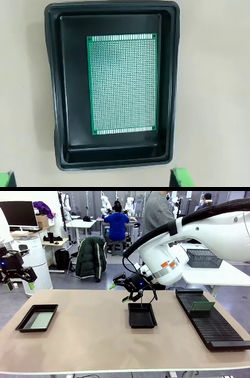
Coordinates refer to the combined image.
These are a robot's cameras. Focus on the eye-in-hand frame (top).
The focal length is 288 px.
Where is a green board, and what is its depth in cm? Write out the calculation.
Location: (123, 84)
Edge pixels: (122, 34), (126, 132)
Size in pixels = √((126 − 122)² + (132 − 34)²) = 98 px
Actual size ≈ 11.8 cm
Depth = focal length × actual size ÷ size in pixels = 288 × 11.8 ÷ 98 = 34.7 cm
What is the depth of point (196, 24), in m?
0.319
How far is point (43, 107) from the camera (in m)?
0.334
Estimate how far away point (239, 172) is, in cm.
38.5
